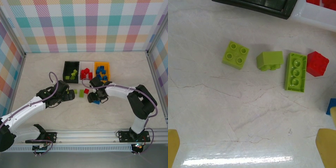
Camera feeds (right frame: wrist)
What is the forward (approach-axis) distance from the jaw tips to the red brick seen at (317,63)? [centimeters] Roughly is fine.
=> approx. 15 cm
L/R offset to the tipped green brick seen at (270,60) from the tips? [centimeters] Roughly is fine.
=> 3 cm right
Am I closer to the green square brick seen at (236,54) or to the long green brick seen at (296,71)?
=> the green square brick
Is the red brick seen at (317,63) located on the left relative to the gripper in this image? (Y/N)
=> N
